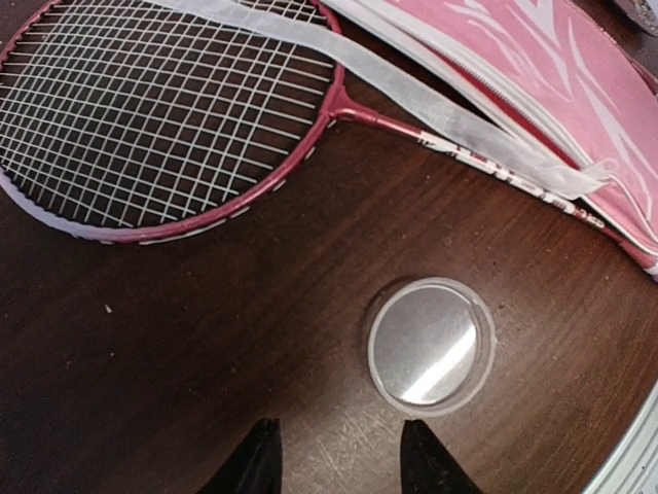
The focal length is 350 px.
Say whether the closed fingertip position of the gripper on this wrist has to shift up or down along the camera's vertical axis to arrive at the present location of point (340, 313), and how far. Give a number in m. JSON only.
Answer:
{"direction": "up", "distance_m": 0.028}

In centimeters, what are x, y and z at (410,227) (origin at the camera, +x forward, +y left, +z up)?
(16.7, -3.6, 1.5)

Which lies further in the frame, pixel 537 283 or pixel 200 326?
pixel 537 283

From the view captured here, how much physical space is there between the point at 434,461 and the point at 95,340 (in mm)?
154

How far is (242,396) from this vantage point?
0.144 metres

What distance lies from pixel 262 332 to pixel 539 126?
166mm

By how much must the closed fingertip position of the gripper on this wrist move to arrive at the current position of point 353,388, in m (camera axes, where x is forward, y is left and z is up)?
(0.059, -0.006, -0.007)

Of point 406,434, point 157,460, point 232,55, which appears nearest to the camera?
point 406,434

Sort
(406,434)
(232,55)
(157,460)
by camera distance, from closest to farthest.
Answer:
(406,434)
(157,460)
(232,55)

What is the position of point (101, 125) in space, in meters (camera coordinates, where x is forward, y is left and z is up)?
(0.142, 0.123, 0.069)

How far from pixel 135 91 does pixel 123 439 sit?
177 millimetres

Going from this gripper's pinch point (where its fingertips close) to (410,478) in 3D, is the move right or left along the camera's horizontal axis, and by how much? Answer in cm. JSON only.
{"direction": "right", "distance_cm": 1.8}

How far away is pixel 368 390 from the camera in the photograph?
0.153 m

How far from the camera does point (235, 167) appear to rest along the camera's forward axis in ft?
0.490

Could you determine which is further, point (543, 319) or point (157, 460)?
point (543, 319)

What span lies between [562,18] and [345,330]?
0.313m

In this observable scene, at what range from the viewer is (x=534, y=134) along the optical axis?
150 millimetres

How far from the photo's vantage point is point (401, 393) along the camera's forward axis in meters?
0.155

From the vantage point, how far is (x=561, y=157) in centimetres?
14.8

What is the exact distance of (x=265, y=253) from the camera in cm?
15.4

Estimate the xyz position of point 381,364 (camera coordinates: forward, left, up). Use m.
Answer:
(0.155, -0.020, -0.050)

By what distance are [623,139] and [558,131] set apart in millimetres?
99

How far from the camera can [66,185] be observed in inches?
5.31

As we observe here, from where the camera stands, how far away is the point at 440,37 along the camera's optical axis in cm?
14.7

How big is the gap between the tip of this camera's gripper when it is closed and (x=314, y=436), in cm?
6.2

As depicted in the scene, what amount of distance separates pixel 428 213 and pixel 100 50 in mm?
212

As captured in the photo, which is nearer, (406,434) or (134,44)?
(406,434)
